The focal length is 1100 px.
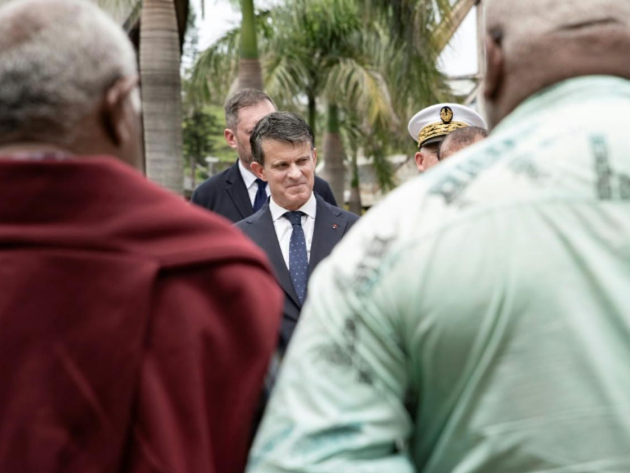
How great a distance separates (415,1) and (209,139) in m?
32.7

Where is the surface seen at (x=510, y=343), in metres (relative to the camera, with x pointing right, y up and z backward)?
(0.30, -0.16, -1.70)

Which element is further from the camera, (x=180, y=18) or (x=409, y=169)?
(x=409, y=169)

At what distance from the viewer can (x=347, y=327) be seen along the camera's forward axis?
1764 mm

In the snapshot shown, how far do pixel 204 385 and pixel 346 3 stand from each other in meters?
21.4

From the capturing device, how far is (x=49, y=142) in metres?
2.06

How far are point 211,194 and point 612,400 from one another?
5191 mm

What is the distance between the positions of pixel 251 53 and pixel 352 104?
9.40m

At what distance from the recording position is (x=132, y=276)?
197 centimetres

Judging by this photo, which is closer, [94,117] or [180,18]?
[94,117]

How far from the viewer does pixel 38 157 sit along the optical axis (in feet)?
6.71

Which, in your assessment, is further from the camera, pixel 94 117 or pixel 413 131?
pixel 413 131

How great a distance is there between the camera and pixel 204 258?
202 centimetres

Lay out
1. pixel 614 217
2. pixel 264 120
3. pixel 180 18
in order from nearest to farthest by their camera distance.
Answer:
pixel 614 217 → pixel 264 120 → pixel 180 18

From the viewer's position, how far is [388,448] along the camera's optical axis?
1761 millimetres

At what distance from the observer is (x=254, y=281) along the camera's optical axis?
6.86 feet

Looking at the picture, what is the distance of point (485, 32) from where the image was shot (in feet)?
6.69

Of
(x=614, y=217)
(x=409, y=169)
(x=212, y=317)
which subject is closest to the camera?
(x=614, y=217)

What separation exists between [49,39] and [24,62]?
0.06 meters

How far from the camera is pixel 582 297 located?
1695mm

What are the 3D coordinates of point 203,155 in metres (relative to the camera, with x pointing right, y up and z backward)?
(-4.86, 3.53, -47.83)

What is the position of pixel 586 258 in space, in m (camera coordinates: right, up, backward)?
(0.42, -0.03, -1.69)

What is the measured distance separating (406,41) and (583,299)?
1283 centimetres
